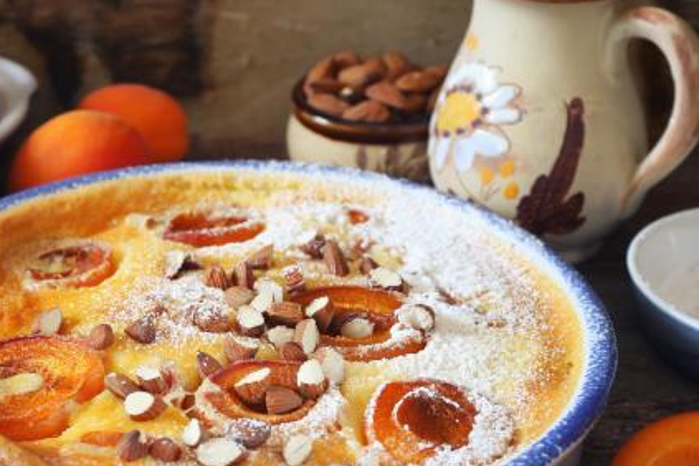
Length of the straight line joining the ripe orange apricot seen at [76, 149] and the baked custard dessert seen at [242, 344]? 16.3 centimeters
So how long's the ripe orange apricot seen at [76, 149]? 5.5 centimeters
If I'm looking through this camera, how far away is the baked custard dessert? 69.5 centimeters
